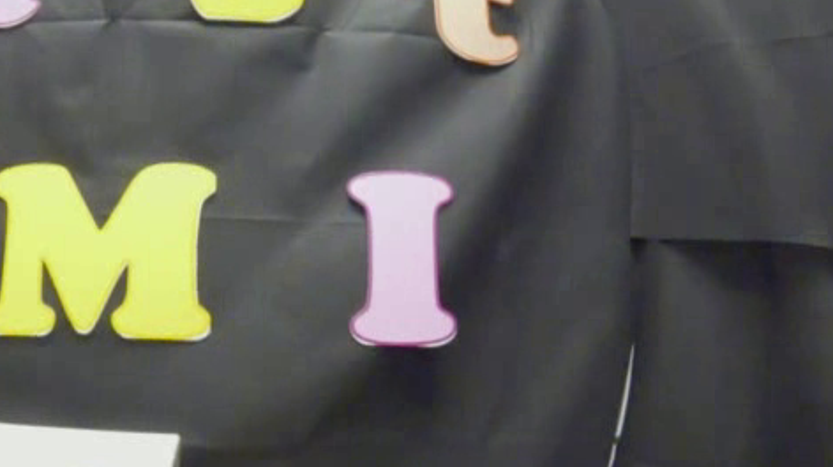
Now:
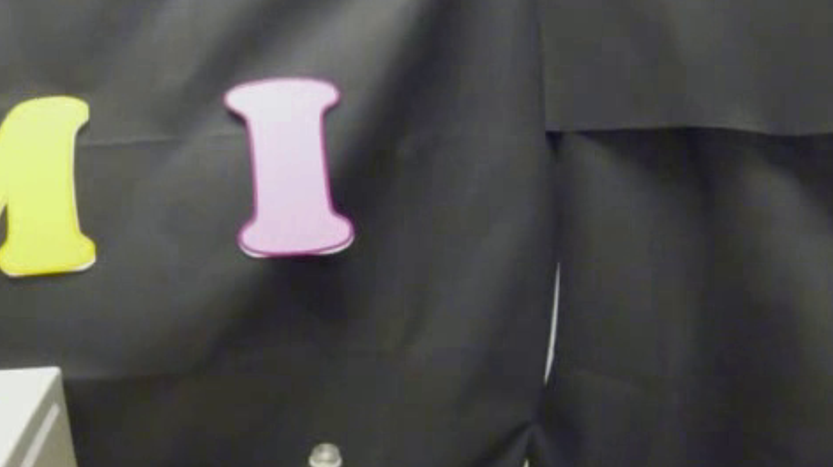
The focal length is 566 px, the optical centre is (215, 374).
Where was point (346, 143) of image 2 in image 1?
[455, 240]
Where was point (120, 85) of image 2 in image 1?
[248, 159]
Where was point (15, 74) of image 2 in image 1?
[145, 134]
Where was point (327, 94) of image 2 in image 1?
[442, 191]
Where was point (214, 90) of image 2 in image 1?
[337, 176]
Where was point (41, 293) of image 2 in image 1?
[152, 357]
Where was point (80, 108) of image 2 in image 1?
[208, 178]
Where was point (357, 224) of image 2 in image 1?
[459, 321]
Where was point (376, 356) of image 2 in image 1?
[461, 442]
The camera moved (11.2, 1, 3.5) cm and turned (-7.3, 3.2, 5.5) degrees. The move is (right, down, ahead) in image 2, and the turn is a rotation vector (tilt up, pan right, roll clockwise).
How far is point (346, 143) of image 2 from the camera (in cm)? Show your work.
Match in image 1: (455, 240)
Lens distortion: too large to triangulate
Depth ≈ 75.3 cm
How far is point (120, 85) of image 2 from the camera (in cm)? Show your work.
Match in image 1: (248, 159)
Lens distortion: too large to triangulate
Depth ≈ 74.6 cm
